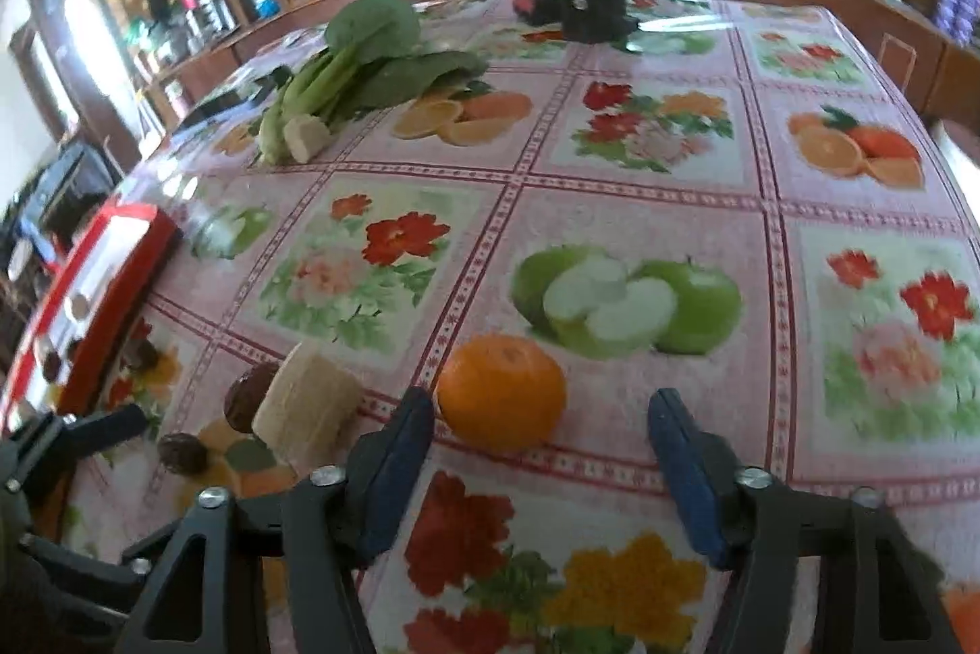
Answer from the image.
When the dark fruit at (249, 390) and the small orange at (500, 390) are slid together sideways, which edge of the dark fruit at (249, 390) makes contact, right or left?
right
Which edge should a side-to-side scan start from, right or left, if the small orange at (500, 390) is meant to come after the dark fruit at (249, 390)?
left
